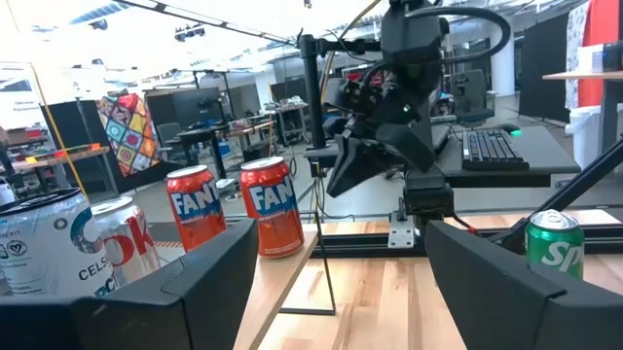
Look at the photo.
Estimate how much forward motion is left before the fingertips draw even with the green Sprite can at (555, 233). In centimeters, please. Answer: 26.0 centimeters
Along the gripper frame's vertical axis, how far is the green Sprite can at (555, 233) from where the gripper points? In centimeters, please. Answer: 15.1 centimeters down
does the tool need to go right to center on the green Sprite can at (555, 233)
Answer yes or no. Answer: Yes
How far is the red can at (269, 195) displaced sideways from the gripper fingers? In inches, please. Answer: 2.6 inches to the left
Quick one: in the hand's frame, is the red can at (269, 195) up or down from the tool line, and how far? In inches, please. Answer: 3.8 inches down
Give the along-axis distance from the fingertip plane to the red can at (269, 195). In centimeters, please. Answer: 25.7 centimeters
